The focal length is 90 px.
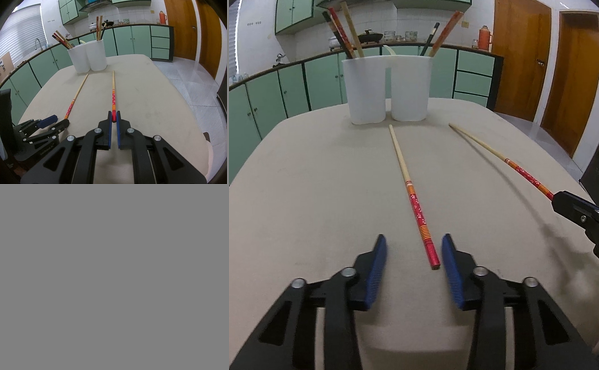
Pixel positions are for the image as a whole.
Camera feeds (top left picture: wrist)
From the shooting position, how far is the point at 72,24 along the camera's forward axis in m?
1.89

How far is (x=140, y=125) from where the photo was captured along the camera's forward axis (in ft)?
0.46

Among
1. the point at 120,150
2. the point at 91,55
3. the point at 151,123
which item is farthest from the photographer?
the point at 91,55

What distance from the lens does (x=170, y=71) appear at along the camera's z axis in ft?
3.93

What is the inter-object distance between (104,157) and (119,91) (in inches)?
6.16

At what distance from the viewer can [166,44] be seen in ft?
4.12

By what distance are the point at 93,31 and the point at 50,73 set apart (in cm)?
125.6

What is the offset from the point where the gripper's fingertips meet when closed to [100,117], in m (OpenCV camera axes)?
(-0.029, 0.014, 0.039)

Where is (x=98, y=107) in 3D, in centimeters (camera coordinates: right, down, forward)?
(-3.4, 3.3, 19.1)

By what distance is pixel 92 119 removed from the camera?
0.551ft

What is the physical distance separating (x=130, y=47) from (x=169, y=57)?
814mm

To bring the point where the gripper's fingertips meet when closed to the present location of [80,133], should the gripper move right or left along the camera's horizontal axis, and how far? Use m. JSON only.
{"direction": "left", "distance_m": 0.065}

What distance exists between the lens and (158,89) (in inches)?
7.89

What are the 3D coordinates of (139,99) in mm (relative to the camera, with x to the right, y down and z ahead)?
(56, 16, 187)

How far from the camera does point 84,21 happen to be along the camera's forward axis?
1811 mm

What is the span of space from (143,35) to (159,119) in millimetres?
1686

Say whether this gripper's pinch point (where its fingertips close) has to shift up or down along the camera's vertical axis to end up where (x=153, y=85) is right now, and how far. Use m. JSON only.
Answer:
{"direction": "up", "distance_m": 0.055}

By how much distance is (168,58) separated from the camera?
1406 millimetres

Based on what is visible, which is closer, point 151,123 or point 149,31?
point 151,123

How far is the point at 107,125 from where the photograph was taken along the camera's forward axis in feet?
0.28

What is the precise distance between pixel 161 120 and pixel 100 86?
0.613 feet

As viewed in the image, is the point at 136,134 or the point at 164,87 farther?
the point at 164,87

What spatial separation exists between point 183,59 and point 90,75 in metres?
2.31

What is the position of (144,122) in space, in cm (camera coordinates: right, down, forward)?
(5.4, 5.4, 14.2)

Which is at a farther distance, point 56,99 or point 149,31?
point 149,31

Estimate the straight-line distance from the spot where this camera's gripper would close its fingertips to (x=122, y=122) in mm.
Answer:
41

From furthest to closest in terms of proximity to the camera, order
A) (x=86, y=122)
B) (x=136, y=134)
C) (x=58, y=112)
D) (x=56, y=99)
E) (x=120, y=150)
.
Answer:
(x=56, y=99), (x=58, y=112), (x=86, y=122), (x=120, y=150), (x=136, y=134)
